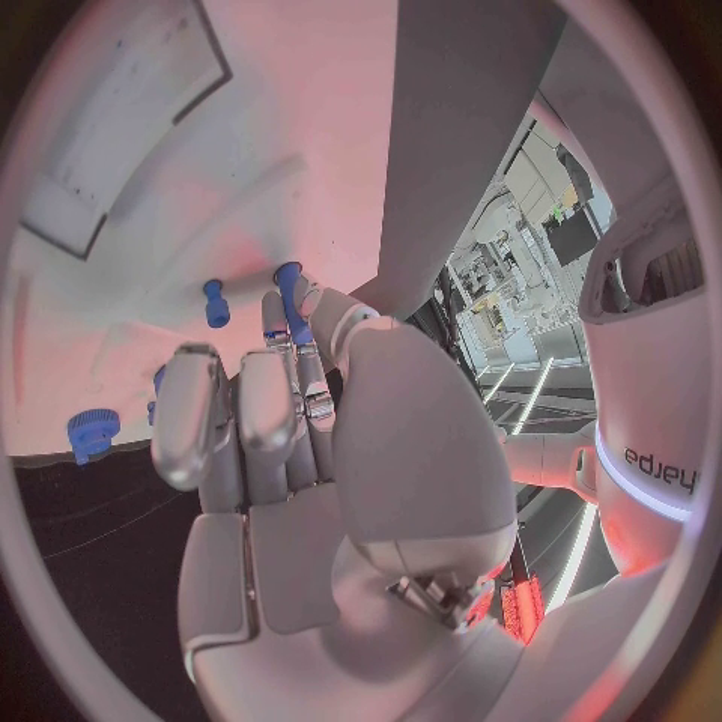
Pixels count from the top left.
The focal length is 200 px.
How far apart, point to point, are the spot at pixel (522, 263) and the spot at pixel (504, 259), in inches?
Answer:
Looks like 16.7 in.
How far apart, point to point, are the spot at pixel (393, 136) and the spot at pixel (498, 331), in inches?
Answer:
Looks like 156.8 in.
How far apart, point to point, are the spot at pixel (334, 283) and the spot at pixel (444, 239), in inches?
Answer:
Looks like 7.3 in.
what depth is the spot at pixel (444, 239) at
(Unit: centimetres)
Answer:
It's roughly 26.4 cm from the lens.
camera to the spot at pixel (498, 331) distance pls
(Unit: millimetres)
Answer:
Looks like 3115 mm.
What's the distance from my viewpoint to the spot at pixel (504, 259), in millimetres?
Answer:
That's 2589 mm.
